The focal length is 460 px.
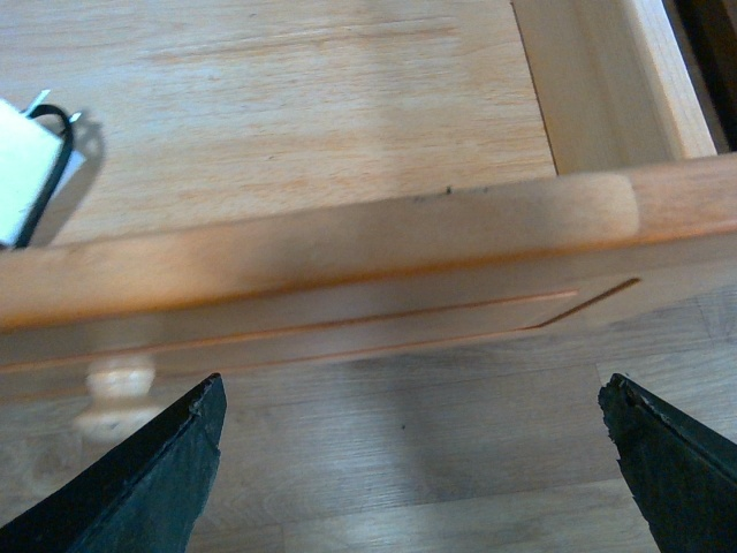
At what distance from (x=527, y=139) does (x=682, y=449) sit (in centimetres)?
15.0

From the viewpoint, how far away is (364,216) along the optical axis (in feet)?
0.255

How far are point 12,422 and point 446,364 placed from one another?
18.00 inches

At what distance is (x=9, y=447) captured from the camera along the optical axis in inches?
18.49

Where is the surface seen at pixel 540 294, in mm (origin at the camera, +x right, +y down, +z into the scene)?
(41, 3, 109)

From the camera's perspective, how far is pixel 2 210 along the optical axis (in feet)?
0.556

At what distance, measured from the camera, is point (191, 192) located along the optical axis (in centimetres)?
19.8

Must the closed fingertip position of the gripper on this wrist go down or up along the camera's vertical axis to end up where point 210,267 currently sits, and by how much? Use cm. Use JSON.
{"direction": "up", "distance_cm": 2.5}

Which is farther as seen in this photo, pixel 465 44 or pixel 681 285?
pixel 465 44

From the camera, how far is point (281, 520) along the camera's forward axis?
44.1 centimetres

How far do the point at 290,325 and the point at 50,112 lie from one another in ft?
0.537

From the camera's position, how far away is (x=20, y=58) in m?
0.219

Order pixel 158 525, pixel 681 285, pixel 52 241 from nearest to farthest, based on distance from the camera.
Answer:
1. pixel 158 525
2. pixel 681 285
3. pixel 52 241

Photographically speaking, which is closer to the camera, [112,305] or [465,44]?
[112,305]

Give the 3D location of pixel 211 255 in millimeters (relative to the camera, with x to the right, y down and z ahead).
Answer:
(-27, -5, 77)

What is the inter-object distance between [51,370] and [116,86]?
0.487ft

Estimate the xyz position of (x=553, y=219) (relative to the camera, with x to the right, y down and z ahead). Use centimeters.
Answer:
(3.0, -1.0, 7.5)

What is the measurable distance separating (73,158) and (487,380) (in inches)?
15.55

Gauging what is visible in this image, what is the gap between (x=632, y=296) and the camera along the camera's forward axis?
0.132m

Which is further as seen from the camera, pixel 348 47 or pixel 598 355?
pixel 598 355

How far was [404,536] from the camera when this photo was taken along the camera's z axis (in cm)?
43.8

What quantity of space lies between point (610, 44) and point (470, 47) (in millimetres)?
86

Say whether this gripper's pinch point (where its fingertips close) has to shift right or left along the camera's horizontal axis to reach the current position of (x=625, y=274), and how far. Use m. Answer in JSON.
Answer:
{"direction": "right", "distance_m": 0.048}

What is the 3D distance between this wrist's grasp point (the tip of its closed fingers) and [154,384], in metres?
0.094

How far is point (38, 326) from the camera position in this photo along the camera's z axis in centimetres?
8.0

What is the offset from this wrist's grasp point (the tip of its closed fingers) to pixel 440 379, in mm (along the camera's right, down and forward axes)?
(64, 76, 362)

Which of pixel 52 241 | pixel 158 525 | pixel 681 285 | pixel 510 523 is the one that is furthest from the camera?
pixel 510 523
